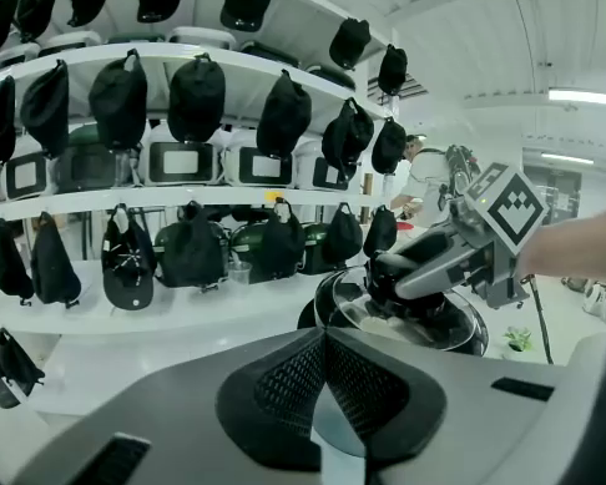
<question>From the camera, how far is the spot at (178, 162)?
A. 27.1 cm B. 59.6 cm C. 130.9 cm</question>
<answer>B</answer>
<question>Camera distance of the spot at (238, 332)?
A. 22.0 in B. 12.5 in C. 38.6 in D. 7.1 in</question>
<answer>A</answer>
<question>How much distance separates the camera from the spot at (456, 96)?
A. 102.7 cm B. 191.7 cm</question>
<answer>B</answer>
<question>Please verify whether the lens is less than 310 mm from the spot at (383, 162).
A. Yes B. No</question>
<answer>B</answer>
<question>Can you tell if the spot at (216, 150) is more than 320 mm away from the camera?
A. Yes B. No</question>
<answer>A</answer>
